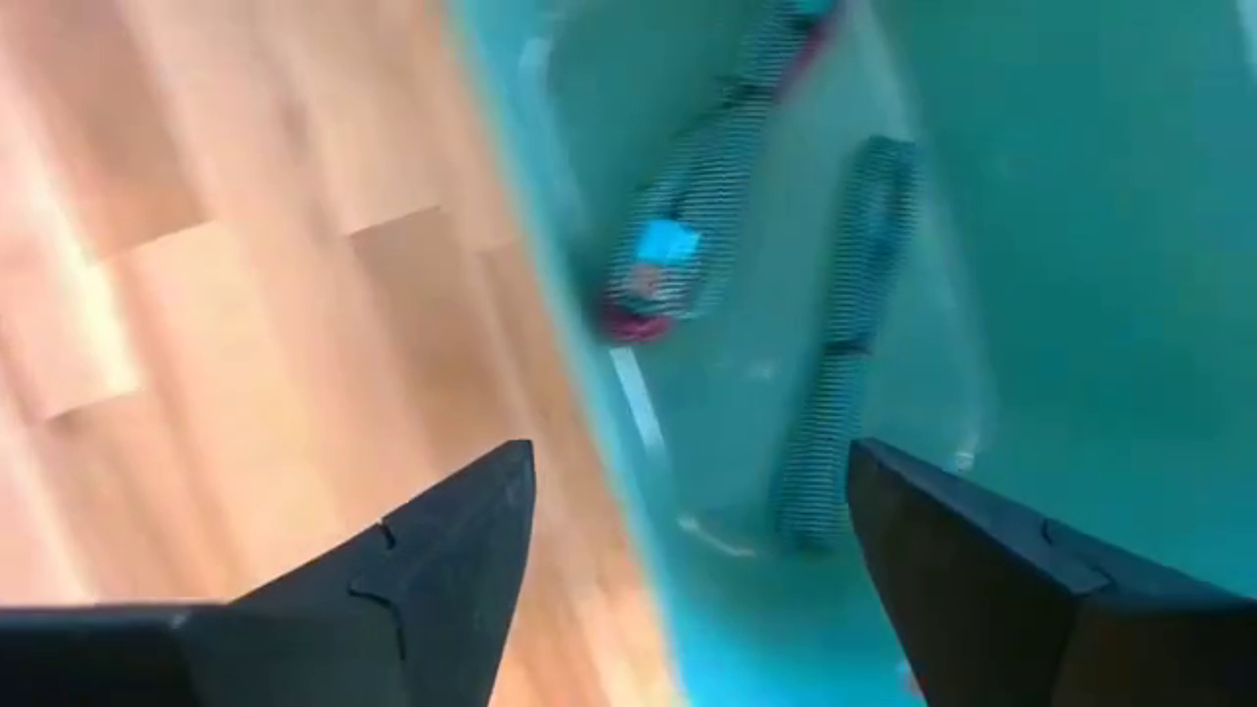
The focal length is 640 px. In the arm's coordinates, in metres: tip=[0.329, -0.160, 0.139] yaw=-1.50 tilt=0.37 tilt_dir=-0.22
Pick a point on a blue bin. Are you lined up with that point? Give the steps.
Blue bin: pixel (1063, 380)
Where the gripper would land: (629, 399)
Offset right in the image ~ 0.161 m
Offset up in the image ~ 0.009 m
Image right, in the arm's axes = (cos(yaw), sin(yaw)) = (cos(-1.50), sin(-1.50)) = (0.071, -0.997)
Image up, in the arm's axes = (-sin(yaw), cos(yaw)) = (0.997, 0.071)
Move = offset right * image right + offset up * image up = 0.161 * (0.071, -0.997) + 0.009 * (0.997, 0.071) = (0.020, -0.160) m
New position = tip + move = (0.329, -0.160) + (0.020, -0.160) = (0.349, -0.320) m
Length of the move = sqrt(0.020**2 + (-0.160)**2) = 0.161 m
Lined up (within 0.02 m)? 0.161 >= 0.02, so no
